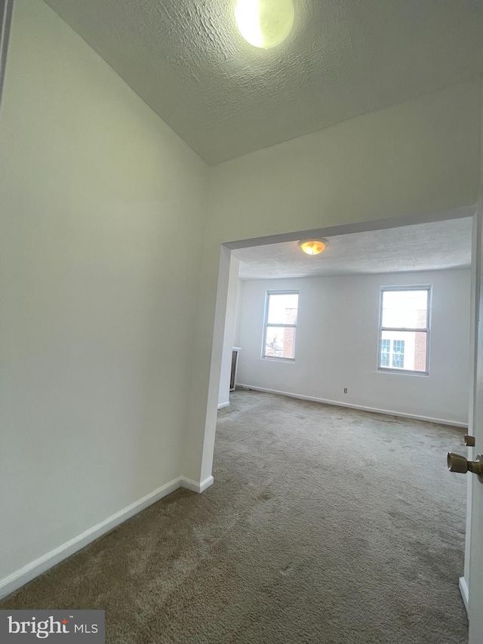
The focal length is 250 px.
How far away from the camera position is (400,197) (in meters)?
1.42

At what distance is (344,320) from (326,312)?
0.42m

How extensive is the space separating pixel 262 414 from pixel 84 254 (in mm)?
3650

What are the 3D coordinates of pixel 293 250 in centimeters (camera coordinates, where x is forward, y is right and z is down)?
(402, 86, -117)

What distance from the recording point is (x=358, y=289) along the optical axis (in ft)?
16.9

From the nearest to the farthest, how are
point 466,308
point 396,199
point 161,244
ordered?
point 396,199
point 161,244
point 466,308

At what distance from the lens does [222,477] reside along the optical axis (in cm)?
221

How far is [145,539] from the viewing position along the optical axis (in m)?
1.49

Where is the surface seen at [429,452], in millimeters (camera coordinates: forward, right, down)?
(3100, 2368, 1642)

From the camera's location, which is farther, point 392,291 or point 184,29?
point 392,291

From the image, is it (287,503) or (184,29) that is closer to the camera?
(184,29)

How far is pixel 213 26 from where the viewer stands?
116 cm

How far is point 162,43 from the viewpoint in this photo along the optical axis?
1.27 m

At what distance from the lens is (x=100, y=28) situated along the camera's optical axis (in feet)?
4.07

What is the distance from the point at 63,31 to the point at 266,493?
125 inches

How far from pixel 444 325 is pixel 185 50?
517 cm

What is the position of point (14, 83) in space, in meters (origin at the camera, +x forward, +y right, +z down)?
(1.08, -0.99, -1.04)

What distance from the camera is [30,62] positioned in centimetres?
112

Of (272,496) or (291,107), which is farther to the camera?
(272,496)

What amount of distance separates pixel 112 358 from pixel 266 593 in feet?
4.85

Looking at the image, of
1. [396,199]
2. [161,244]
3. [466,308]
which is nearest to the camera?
[396,199]

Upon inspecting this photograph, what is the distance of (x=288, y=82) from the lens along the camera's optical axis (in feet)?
4.59

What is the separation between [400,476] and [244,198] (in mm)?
3024
